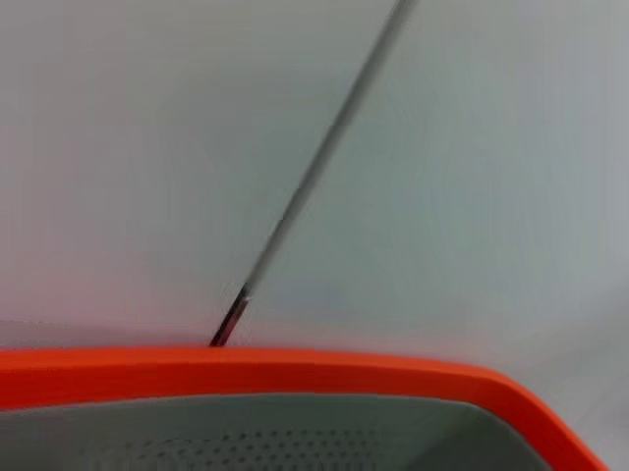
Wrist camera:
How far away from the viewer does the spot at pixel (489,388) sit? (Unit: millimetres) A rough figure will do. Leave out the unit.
371
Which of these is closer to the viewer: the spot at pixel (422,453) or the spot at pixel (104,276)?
spot at pixel (104,276)
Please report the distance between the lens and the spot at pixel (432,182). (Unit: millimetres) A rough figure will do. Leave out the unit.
267
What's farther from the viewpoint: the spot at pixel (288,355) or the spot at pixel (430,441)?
spot at pixel (430,441)
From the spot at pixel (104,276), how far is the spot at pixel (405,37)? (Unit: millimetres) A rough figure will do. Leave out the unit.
141
